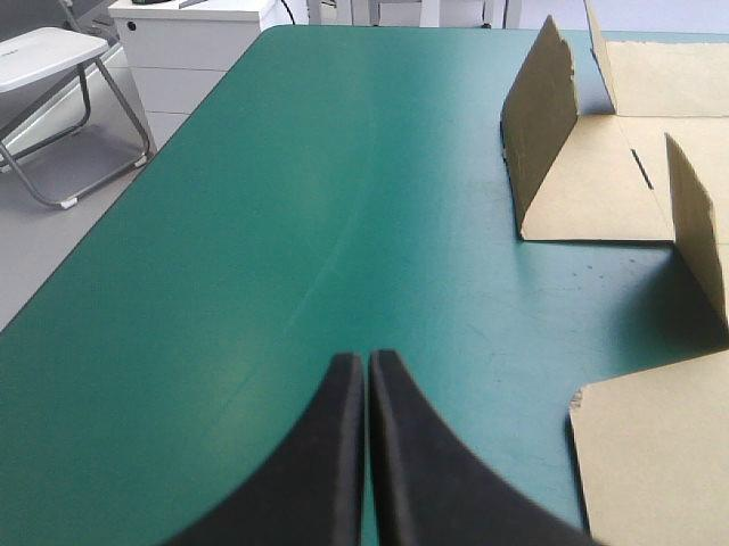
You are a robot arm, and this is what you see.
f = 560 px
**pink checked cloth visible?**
No.

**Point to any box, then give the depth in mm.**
(x=592, y=170), 467 mm

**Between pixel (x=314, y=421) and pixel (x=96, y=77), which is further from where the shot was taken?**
Pixel (x=96, y=77).

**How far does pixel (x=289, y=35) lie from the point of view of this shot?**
About 720 mm.

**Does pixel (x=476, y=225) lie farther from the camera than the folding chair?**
No.

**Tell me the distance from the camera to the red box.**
Not visible.

